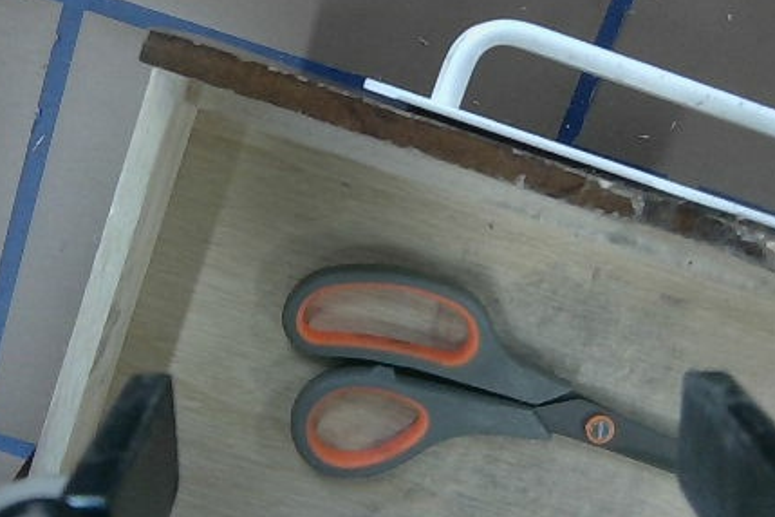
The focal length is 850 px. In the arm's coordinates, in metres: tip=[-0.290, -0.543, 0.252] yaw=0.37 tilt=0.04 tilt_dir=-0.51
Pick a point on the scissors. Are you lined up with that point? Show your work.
Scissors: pixel (371, 416)
Where the gripper would land: (397, 190)
Gap right in the image ~ -0.011 m
Gap up in the image ~ -0.083 m
Image right, in the arm's axes = (cos(yaw), sin(yaw)) = (cos(0.37), sin(0.37)) = (0.932, 0.362)
Image up, in the arm's axes = (-sin(yaw), cos(yaw)) = (-0.362, 0.932)
Move = gap right * image right + gap up * image up = -0.011 * (0.932, 0.362) + (-0.083) * (-0.362, 0.932) = (0.020, -0.081) m
New position = tip + move = (-0.290, -0.543) + (0.020, -0.081) = (-0.270, -0.624) m
Length of the move = sqrt(0.020**2 + (-0.081)**2) = 0.083 m
Lined up (within 0.02 m)? 0.083 >= 0.02, so no
